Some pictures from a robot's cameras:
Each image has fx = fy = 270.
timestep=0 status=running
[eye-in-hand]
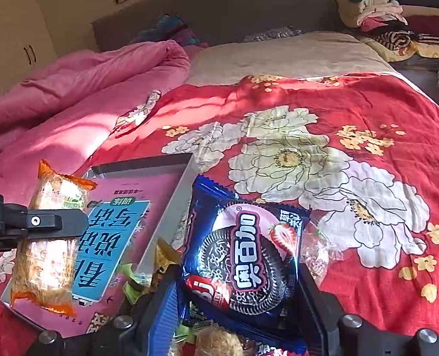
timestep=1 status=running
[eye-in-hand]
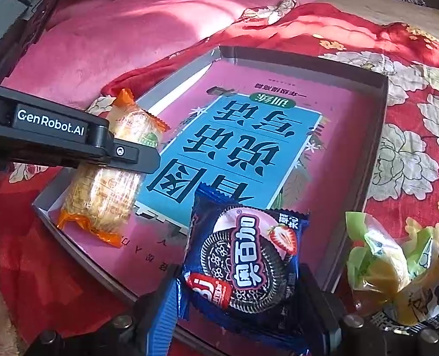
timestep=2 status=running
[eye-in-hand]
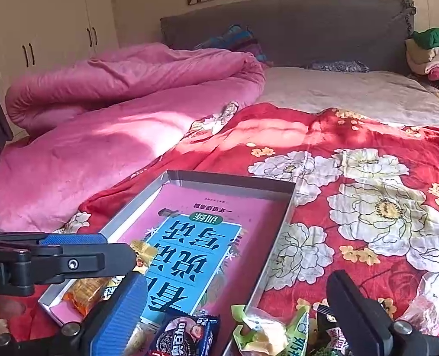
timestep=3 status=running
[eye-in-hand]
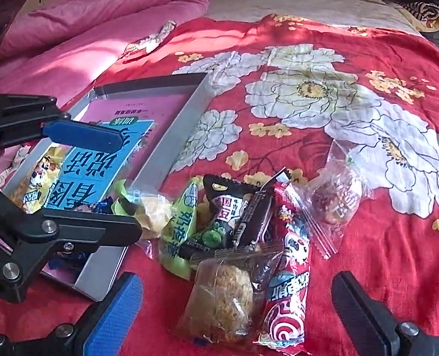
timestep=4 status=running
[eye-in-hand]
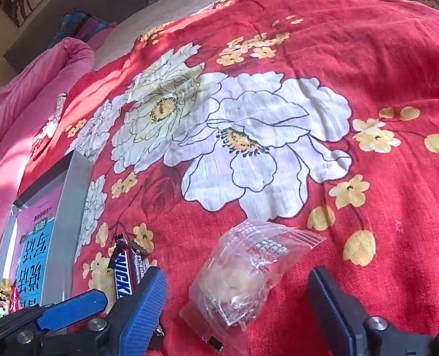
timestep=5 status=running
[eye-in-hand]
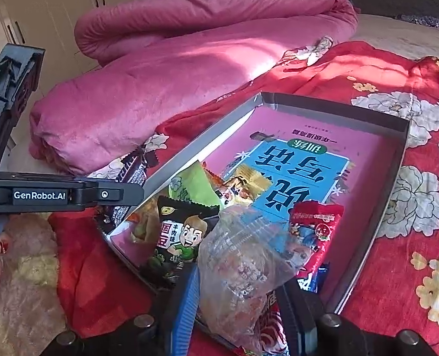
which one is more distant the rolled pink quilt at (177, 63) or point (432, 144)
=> The rolled pink quilt at (177, 63)
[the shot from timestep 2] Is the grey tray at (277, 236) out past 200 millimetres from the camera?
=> Yes
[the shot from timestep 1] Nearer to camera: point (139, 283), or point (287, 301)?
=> Point (287, 301)
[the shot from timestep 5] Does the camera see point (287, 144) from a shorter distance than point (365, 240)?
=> No
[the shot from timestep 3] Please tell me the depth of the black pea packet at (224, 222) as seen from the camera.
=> 181 millimetres
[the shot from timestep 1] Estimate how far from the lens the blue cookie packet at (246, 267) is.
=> 104 millimetres
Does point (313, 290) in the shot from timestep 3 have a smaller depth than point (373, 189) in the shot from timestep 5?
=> Yes
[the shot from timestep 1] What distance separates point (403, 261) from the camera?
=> 111 millimetres
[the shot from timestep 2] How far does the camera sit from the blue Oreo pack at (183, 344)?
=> 187 millimetres
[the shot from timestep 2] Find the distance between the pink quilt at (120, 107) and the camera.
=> 725 millimetres
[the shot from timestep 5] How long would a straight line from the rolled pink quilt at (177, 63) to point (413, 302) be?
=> 510 millimetres
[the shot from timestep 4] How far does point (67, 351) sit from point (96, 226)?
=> 196 millimetres
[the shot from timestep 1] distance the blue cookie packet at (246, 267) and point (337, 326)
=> 47 millimetres
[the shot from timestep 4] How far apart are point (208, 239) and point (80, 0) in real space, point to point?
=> 2208 millimetres
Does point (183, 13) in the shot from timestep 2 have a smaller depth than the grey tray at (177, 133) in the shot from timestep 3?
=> No
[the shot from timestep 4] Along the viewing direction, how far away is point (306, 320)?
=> 106 millimetres
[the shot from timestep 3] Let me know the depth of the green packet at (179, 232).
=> 193 millimetres
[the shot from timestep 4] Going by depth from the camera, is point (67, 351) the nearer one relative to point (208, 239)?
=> Yes
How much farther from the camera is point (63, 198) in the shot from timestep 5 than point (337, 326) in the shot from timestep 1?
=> 73 millimetres
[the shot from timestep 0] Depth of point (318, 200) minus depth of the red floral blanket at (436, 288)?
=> 120 millimetres
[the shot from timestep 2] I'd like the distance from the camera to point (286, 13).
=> 1743 millimetres
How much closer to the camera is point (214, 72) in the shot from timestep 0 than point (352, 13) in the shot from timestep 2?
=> 500 millimetres
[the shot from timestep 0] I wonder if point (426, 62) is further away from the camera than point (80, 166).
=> Yes
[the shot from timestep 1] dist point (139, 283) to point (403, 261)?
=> 159 millimetres
